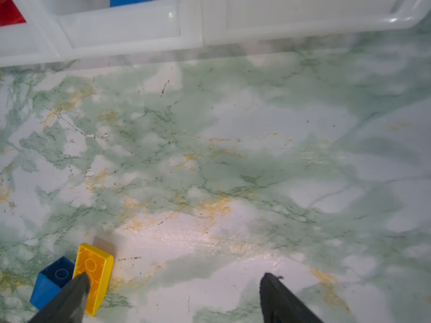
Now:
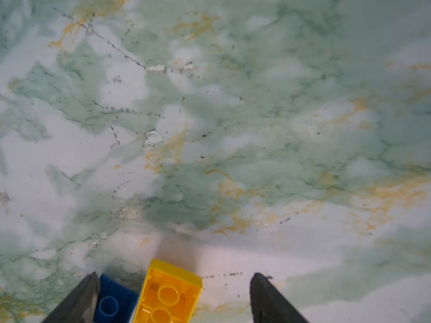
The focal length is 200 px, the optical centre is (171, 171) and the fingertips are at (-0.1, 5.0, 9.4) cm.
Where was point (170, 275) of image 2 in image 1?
[91, 251]
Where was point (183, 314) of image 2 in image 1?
[98, 277]
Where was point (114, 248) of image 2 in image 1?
[70, 239]
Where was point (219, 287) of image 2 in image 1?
[129, 266]
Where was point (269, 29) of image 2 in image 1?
[141, 119]
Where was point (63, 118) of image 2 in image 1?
[45, 160]
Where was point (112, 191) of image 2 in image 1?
[69, 202]
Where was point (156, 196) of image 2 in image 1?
[92, 206]
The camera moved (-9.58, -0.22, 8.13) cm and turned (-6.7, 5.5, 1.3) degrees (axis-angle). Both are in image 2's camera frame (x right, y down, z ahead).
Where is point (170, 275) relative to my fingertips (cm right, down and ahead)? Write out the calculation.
In image 1: (91, 251)
Lens distortion: small
With the camera's turn undone = (91, 251) rotated by (6.7, -5.5, -1.3) degrees = (73, 230)
Parallax in x = 73 - 170 = -97 px
Pixels from centre = 73 - 171 = -98 px
Depth = (focal length · move right - pixels from centre · move ahead) / parallax = (200 · (-9.58) - (-98) · 8.13) / (-97) = (-1916 - (-796.74)) / (-97) = -1119.26 / (-97) = 11.5 cm
Right of the camera ≈ -0.1 cm
Down from the camera ≈ 5.6 cm
Offset = (right, down, depth) - fingertips = (-0.1, 5.6, 11.5) - (-0.1, 5.0, 9.4) = (0.0, 0.6, 2.1) cm
If I closed now, would that point be between the fingertips? no
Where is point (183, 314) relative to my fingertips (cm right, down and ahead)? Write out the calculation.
In image 1: (98, 277)
Lens distortion: small
With the camera's turn undone = (98, 277) rotated by (6.7, -5.5, -1.3) degrees = (82, 254)
Parallax in x = 82 - 183 = -101 px
Pixels from centre = 82 - 171 = -89 px
Depth = (focal length · move right - pixels from centre · move ahead) / parallax = (200 · (-9.58) - (-89) · 8.13) / (-101) = (-1916 - (-723.57)) / (-101) = -1192.43 / (-101) = 11.8 cm
Right of the camera ≈ 0.7 cm
Down from the camera ≈ 7.9 cm
Offset = (right, down, depth) - fingertips = (0.7, 7.9, 11.8) - (-0.1, 5.0, 9.4) = (0.8, 2.9, 2.4) cm
If I closed now, would that point be between the fingertips? no
